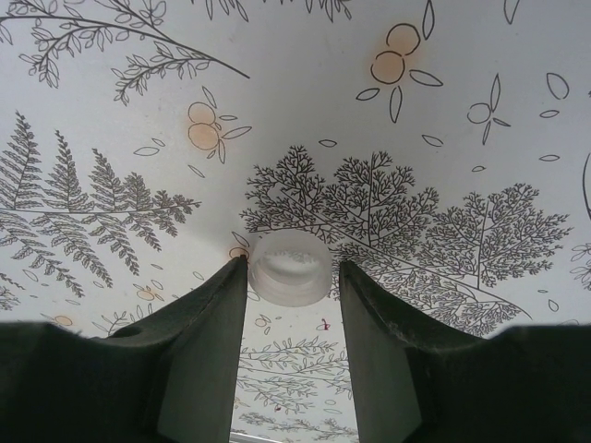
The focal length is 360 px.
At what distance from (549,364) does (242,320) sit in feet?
0.364

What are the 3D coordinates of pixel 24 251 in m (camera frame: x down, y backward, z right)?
(0.014, -0.160, -0.122)

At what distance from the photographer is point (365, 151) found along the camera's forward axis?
11.9 centimetres

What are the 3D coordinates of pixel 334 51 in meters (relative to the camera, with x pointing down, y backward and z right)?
(-0.047, -0.102, 0.011)

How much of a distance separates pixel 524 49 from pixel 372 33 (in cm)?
4.1

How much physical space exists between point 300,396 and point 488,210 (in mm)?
155

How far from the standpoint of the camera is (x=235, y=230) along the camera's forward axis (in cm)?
14.3

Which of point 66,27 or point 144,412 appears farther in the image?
point 66,27

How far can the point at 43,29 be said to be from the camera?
104 millimetres

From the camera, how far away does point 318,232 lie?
0.141 meters

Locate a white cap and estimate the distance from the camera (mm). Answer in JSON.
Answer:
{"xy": [290, 268], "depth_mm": 150}

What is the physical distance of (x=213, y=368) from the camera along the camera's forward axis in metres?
0.088

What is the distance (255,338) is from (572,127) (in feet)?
0.515

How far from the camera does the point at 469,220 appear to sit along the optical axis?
13.2cm

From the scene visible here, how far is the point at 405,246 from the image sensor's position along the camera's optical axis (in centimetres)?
14.2

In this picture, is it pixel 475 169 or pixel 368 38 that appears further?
pixel 475 169

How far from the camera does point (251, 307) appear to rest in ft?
0.560

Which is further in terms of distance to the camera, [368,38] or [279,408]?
[279,408]
